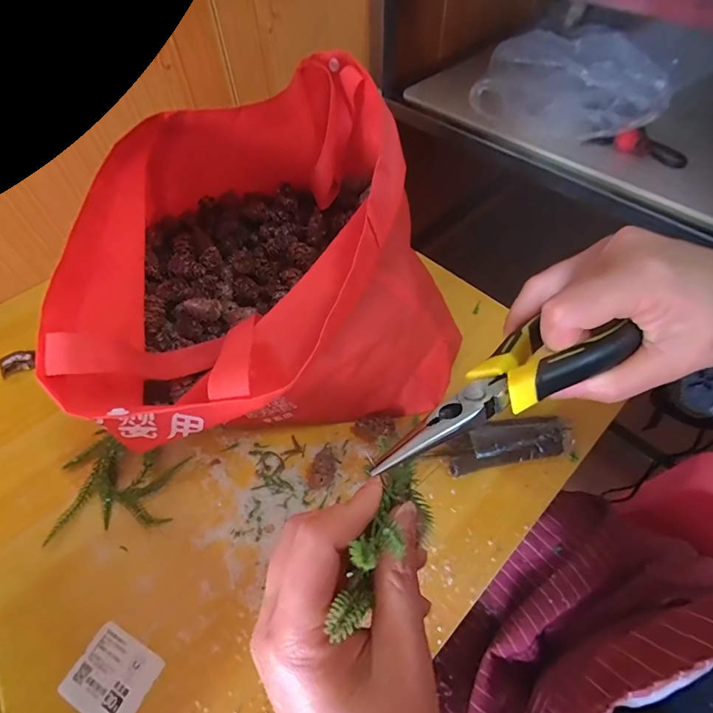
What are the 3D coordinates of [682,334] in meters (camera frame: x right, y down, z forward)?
(0.138, -0.009, 0.178)

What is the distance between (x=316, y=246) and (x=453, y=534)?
31.6cm

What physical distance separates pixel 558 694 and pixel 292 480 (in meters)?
0.256

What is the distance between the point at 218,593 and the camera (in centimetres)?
32.9

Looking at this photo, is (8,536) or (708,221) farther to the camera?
(708,221)

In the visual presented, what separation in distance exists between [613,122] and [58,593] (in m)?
0.776

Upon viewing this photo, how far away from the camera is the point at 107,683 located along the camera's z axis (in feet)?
0.983

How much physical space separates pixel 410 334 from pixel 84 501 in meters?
0.323

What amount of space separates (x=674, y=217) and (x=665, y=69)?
0.601ft

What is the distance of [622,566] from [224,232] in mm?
506

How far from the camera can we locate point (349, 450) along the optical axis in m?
0.395

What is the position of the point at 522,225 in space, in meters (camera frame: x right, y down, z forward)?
(0.275, -0.217, 0.699)

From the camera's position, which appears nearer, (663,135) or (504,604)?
(504,604)

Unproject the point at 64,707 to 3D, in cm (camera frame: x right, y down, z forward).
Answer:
(-20.2, 24.3, 29.2)

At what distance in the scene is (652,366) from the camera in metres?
0.184

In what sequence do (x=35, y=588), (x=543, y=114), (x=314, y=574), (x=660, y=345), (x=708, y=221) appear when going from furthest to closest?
(x=543, y=114) → (x=708, y=221) → (x=35, y=588) → (x=660, y=345) → (x=314, y=574)

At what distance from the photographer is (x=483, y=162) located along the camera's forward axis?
2.100ft

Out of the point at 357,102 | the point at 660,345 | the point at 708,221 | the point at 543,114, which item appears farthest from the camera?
the point at 543,114

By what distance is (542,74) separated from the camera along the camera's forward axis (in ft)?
1.909

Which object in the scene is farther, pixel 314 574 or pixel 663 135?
pixel 663 135

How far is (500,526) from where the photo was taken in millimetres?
361

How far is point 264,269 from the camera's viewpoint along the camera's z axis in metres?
0.454

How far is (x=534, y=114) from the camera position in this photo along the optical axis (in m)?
0.622
